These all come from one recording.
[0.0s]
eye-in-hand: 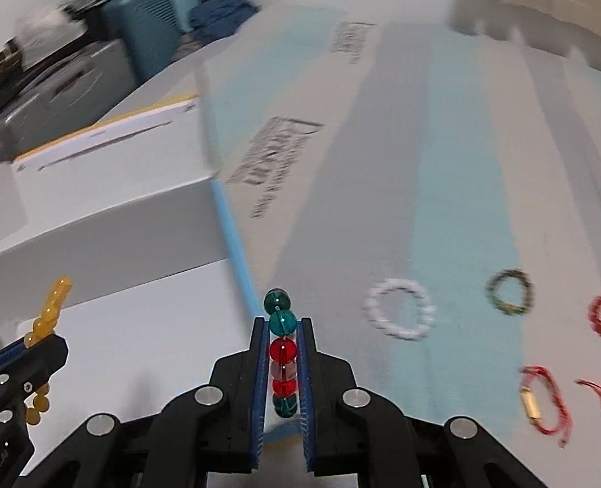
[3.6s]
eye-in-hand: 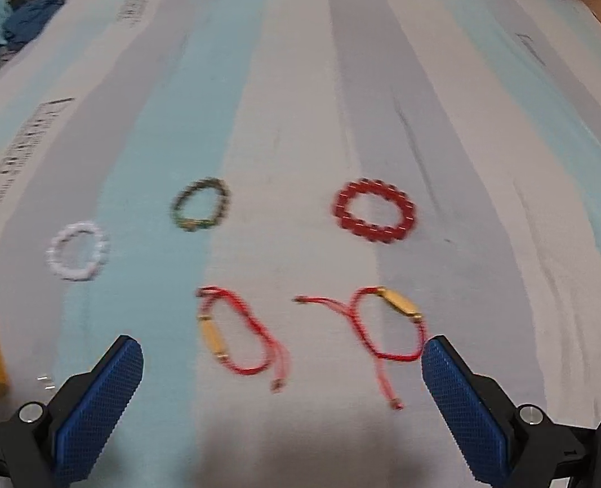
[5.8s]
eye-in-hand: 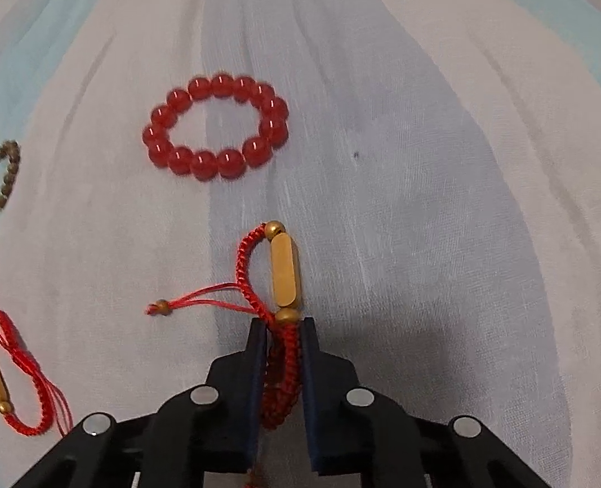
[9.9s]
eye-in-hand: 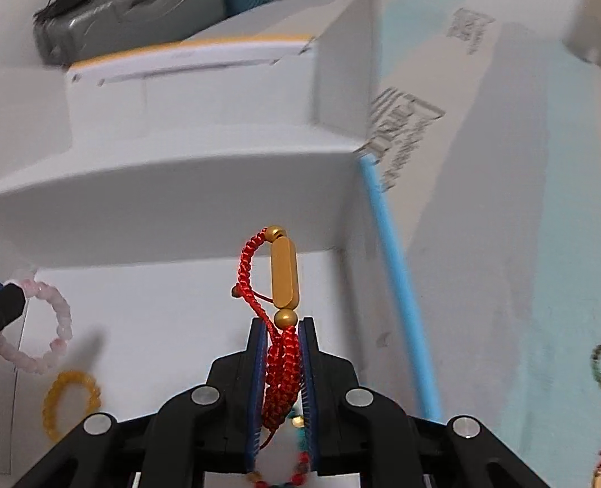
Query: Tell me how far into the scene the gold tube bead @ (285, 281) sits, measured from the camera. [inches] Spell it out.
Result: five inches
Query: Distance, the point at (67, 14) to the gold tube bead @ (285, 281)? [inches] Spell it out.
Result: thirty-one inches
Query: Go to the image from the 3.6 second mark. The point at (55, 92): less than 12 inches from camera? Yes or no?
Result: no
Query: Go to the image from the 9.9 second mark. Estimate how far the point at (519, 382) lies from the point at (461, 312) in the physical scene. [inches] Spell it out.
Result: four inches
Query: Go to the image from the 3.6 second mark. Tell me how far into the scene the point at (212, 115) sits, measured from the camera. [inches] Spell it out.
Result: seventeen inches
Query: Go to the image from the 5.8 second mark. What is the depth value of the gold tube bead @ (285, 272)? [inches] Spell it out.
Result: five inches
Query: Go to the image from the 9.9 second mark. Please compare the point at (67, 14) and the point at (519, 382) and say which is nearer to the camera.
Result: the point at (519, 382)
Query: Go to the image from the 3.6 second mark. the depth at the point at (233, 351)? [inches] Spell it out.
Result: ten inches
